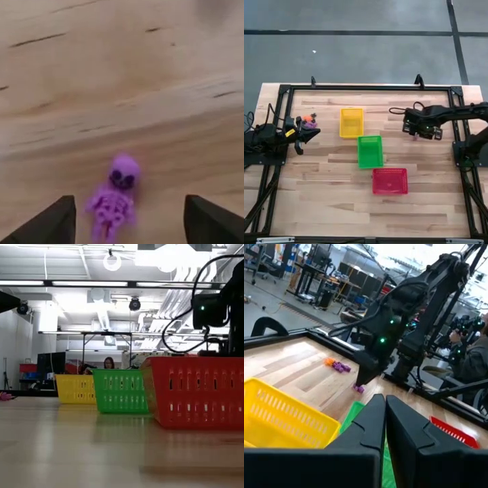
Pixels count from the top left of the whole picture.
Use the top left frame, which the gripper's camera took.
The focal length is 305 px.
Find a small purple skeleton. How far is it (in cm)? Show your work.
Location: (117, 198)
Opposite edges: (93, 196), (133, 200)
Span in pixels = sqrt((133 - 93)^2 + (200 - 196)^2) = 40 px
Physical span ≈ 1.6 cm
Distance = focal length * physical span / span in pixels = 305 * 1.6 / 40 = 12.2 cm
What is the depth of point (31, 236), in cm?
7.1
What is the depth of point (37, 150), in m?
0.12
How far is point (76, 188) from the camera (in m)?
0.12
